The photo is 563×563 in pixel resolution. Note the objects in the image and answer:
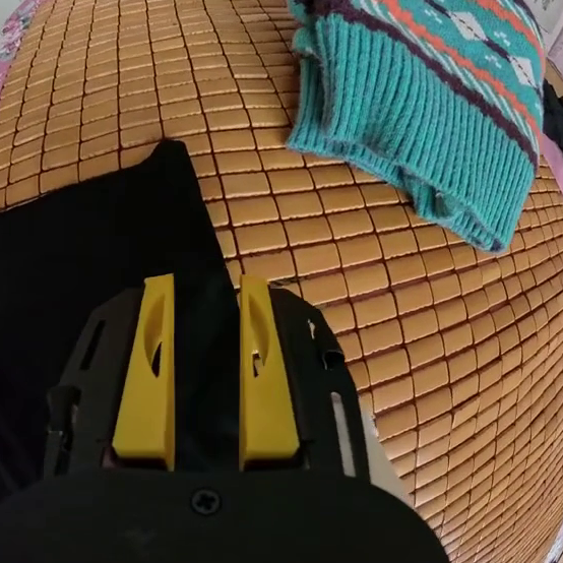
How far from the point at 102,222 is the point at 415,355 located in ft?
0.86

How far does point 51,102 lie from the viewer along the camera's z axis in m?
0.19

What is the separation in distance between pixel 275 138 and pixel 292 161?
26 millimetres

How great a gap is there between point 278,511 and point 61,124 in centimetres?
31.2

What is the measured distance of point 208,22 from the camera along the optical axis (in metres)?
0.26

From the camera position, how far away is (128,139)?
0.20m

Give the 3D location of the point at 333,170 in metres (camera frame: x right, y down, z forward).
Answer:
(0.048, -0.094, 0.237)

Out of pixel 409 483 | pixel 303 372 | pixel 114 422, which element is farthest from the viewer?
pixel 409 483

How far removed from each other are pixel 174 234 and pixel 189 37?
0.828 feet

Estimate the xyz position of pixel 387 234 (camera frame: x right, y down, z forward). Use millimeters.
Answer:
(89, -38, 234)

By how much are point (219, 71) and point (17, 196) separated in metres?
0.23

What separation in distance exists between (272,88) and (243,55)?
62 millimetres

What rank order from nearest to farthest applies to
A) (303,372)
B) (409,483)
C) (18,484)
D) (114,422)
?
(114,422)
(303,372)
(18,484)
(409,483)

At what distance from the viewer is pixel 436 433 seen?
210 mm

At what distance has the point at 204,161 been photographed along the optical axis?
0.689 ft

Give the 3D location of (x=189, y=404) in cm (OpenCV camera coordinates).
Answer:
(-5.6, 8.0, 16.8)

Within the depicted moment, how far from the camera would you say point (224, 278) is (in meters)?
0.19

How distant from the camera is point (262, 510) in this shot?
0.04m

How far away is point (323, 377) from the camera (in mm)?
79

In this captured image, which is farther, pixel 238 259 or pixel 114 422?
pixel 238 259

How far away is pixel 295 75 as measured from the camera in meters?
0.26

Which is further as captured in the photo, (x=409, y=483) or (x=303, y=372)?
(x=409, y=483)

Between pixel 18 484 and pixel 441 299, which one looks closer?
pixel 18 484
